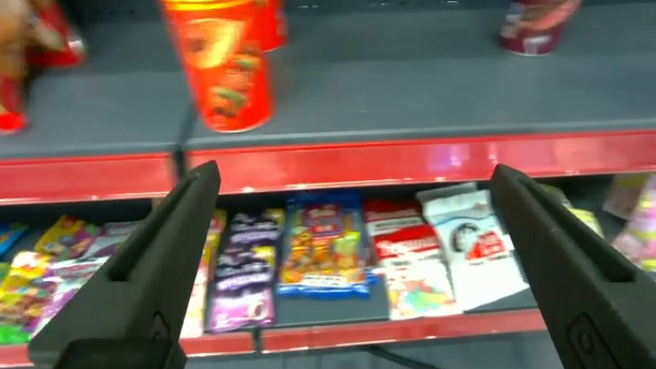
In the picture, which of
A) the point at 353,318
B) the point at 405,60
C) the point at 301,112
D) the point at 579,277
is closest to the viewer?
the point at 579,277

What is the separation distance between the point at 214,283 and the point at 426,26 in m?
0.56

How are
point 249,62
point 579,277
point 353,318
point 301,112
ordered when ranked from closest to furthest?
1. point 579,277
2. point 249,62
3. point 301,112
4. point 353,318

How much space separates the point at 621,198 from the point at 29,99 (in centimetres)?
99.6

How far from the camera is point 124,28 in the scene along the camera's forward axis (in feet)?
1.63

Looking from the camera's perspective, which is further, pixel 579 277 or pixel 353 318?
pixel 353 318

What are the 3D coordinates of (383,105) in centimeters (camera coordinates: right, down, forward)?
(5.5, -7.8, 34.8)

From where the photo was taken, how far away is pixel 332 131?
317mm

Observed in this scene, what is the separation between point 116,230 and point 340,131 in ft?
2.07

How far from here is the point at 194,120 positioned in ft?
1.11

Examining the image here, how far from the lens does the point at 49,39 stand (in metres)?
0.41

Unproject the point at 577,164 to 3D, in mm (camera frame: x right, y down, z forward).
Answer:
(232, -19, 326)

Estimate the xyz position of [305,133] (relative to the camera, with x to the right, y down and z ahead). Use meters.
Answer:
(-0.020, -0.045, 0.315)

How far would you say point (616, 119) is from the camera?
324 mm

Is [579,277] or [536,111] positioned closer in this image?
[579,277]

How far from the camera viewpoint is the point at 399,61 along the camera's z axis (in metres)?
0.41

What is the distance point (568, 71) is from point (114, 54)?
0.54 m

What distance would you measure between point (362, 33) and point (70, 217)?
2.354ft

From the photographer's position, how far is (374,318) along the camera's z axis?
0.61 m

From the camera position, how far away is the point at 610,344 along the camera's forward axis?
7.0cm

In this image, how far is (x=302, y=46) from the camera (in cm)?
44.8

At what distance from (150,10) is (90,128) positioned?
0.27 m

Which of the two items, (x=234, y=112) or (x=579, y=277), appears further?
(x=234, y=112)
